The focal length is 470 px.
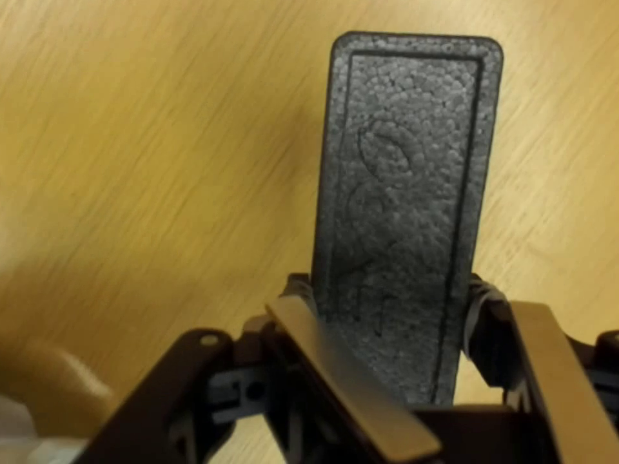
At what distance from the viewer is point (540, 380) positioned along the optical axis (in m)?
0.096

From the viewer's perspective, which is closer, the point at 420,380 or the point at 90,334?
the point at 420,380

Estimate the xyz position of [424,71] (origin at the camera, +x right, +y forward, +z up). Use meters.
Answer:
(0.032, 0.134, 0.045)

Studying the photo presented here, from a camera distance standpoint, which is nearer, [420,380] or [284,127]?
[420,380]

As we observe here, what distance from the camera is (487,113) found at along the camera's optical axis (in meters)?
0.135

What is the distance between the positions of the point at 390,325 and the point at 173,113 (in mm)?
145

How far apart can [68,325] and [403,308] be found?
0.190m

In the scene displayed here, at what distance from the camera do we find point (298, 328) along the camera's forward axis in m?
0.119

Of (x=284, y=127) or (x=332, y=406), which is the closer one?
(x=332, y=406)

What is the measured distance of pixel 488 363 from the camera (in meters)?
0.141

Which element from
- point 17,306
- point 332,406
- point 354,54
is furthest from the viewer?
point 17,306

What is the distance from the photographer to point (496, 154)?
0.821ft

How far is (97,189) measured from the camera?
230mm

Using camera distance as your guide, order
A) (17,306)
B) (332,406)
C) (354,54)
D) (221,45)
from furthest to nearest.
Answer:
(17,306) → (221,45) → (354,54) → (332,406)

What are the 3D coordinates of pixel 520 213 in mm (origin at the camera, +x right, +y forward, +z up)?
(115, 262, 10)

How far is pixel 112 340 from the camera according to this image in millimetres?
255

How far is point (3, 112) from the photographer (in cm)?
21.5

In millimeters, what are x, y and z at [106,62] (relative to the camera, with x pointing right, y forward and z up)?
(-93, 214, 77)

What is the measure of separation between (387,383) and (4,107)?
8.10 inches

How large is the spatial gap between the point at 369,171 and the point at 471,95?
3.5 cm

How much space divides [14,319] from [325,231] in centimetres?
19.4

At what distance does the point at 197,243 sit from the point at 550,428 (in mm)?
194

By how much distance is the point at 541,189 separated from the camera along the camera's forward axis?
0.849ft
